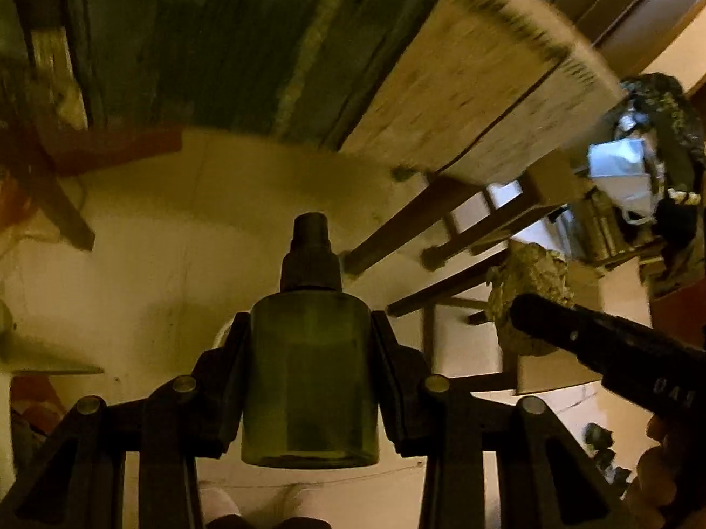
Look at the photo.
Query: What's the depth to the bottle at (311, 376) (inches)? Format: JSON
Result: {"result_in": 3.2}
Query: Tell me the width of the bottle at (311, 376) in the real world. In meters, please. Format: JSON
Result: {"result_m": 0.036}
